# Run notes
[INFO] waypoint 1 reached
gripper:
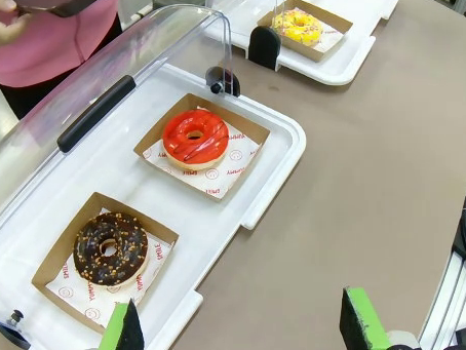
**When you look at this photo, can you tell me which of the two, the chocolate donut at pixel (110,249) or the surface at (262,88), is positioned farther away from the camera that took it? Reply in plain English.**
Between the chocolate donut at pixel (110,249) and the surface at (262,88), the more distant from the lens is the surface at (262,88).

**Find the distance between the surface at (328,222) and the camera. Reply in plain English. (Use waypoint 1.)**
From where the picture was taken, the surface at (328,222) is about 18.7in away.

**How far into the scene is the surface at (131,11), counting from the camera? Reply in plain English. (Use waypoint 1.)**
The surface at (131,11) appears at a camera distance of 84.1in.

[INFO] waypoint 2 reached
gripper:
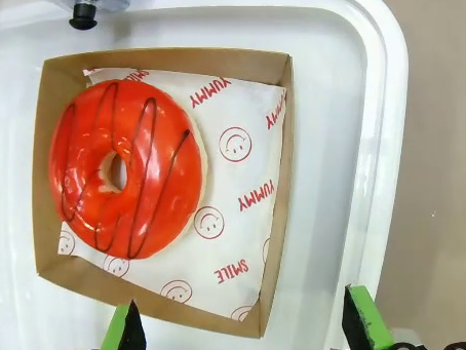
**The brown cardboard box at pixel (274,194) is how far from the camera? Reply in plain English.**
Seen from the camera, the brown cardboard box at pixel (274,194) lies at a depth of 7.4in.

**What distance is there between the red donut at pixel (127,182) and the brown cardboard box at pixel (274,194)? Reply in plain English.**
The 3D distance between the red donut at pixel (127,182) and the brown cardboard box at pixel (274,194) comes to 2.9in.

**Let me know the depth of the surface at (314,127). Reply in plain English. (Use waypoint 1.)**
The camera depth at the surface at (314,127) is 22.0in.

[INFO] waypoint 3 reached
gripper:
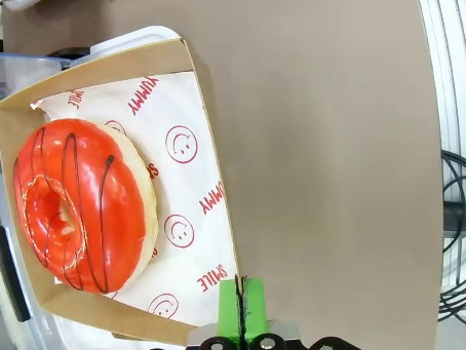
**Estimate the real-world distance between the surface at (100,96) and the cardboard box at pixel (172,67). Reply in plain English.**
distance from the surface at (100,96) to the cardboard box at pixel (172,67) is roughly 1.8in

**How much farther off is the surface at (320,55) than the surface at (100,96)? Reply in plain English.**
The depth gap between the surface at (100,96) and the farther surface at (320,55) is 7.8in.

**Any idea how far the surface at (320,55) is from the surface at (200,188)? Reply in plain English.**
The surface at (200,188) lies at a distance from the surface at (320,55) of about 10.4in.

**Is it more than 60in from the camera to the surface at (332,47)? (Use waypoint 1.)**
Nope

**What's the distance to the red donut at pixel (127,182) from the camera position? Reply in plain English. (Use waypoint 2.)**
The picture puts the red donut at pixel (127,182) at a depth of 6.9in.

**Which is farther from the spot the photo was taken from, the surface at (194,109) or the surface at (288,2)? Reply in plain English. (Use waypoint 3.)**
Of the pair the surface at (194,109) and the surface at (288,2), the one farther out is the surface at (288,2).

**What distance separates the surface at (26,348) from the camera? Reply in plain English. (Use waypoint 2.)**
Seen from the camera, the surface at (26,348) lies at a depth of 10.1in.

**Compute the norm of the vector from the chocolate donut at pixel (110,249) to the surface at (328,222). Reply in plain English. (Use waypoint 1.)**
Going straight from the chocolate donut at pixel (110,249) to the surface at (328,222) covers 11.0in.

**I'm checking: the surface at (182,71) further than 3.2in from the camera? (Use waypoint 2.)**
Yep

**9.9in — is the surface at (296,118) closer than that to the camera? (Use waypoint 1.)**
Nope

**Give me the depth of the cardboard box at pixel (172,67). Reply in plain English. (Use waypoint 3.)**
From where the picture was taken, the cardboard box at pixel (172,67) is about 6.0in away.

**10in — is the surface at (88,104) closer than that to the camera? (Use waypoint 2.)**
Yep

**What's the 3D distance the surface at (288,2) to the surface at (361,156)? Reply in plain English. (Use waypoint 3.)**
The estimated distance from the surface at (361,156) to the surface at (288,2) is 7.2in.

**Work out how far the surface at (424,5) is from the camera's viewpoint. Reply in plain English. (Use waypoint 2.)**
The range from the camera to the surface at (424,5) is 6.5in.

